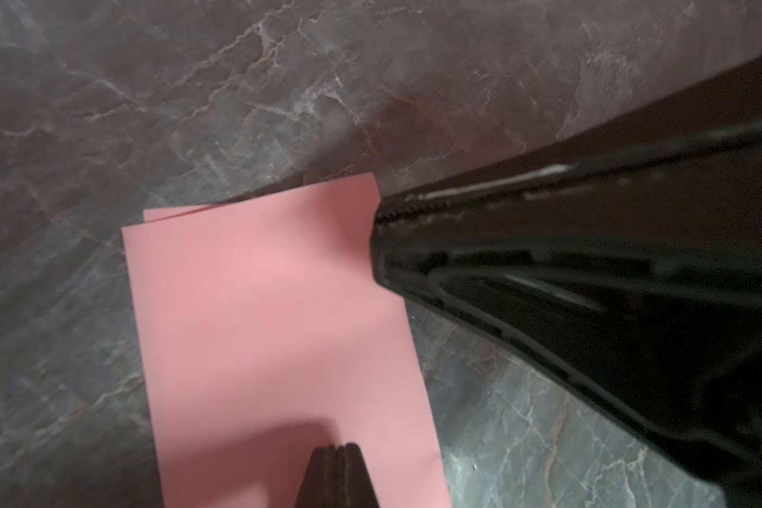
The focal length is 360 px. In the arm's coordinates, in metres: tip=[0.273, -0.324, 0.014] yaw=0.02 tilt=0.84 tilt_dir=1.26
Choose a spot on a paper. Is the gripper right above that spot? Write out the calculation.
Paper: pixel (281, 363)
Going straight down, the gripper lands at: (329, 457)
Gap right in the image: about -0.015 m
Gap up in the image: about 0.023 m
Image right, in the arm's axes = (cos(yaw), sin(yaw)) = (cos(0.02), sin(0.02)) = (1.000, 0.020)
Image up, in the arm's axes = (-sin(yaw), cos(yaw)) = (-0.020, 1.000)
Move = gap right * image right + gap up * image up = -0.015 * (1.000, 0.020) + 0.023 * (-0.020, 1.000) = (-0.015, 0.023) m
Goal = tip + move = (0.273, -0.324) + (-0.015, 0.023) = (0.258, -0.301) m
Distance to move = sqrt((-0.015)^2 + 0.023^2) = 0.027 m
Lined up (within 0.02 m)? 0.027 >= 0.02, so no
